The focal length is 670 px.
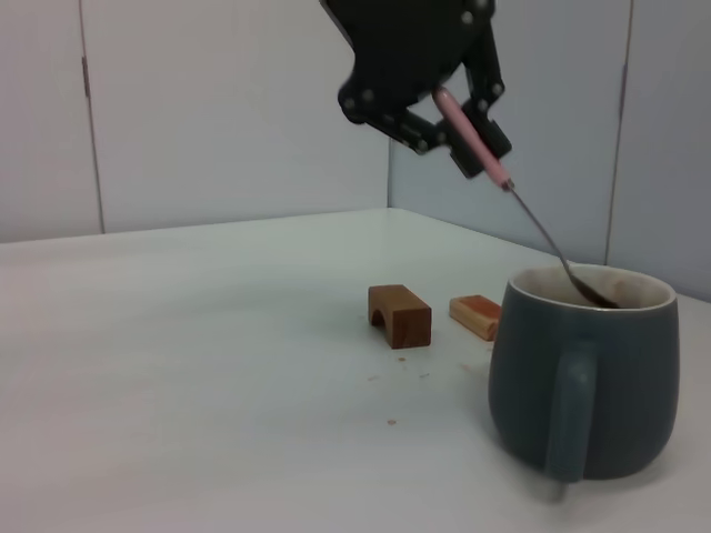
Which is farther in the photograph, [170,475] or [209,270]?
[209,270]

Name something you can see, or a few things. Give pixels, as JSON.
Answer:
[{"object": "pink spoon", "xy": [477, 142]}]

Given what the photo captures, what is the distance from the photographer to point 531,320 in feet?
1.06

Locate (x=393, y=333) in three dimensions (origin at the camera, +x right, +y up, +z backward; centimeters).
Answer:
(2.2, -4.7, -48.0)

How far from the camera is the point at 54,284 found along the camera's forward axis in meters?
0.63

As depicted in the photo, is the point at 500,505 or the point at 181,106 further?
the point at 181,106

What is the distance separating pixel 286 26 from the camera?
89.1 cm

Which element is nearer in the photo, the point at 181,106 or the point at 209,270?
the point at 209,270

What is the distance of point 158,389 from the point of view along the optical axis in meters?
0.42

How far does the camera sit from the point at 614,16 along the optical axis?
0.66 m

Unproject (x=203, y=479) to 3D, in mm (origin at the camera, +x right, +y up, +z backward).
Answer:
(-77, -103, -328)

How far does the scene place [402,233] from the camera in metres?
0.86

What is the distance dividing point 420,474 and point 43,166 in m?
0.67

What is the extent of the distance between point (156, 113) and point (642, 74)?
0.56 meters

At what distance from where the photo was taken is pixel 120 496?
313mm

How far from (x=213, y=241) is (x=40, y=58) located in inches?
11.23

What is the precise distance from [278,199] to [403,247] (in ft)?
0.79

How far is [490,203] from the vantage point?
84.3 centimetres
